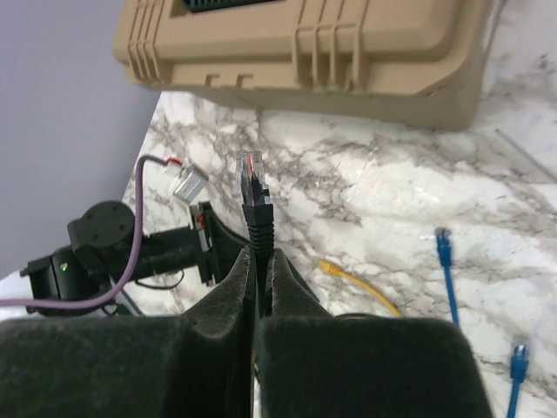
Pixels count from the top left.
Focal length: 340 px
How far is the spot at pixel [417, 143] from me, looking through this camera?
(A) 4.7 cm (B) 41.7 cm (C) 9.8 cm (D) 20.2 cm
B
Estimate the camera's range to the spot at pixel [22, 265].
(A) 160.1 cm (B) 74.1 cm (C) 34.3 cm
B
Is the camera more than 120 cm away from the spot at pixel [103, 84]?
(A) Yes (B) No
B
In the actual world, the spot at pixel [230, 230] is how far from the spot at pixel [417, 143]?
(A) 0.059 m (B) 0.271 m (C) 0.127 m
B
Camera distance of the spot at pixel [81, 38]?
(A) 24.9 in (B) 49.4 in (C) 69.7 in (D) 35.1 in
A
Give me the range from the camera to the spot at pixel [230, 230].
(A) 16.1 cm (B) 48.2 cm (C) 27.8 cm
B
